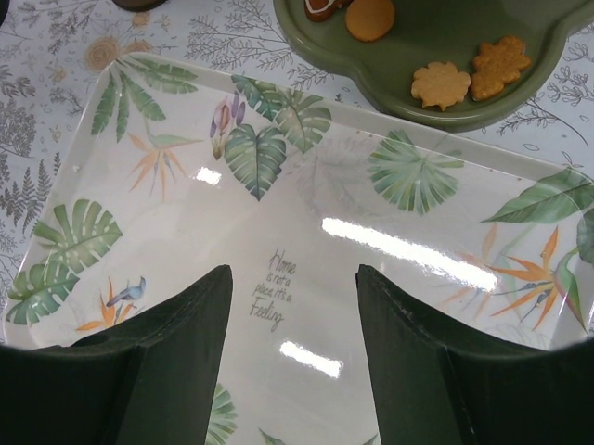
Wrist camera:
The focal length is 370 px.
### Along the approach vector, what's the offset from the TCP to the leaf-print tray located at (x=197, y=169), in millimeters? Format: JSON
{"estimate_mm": 167}

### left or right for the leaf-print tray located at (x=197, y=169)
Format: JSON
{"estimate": "left"}

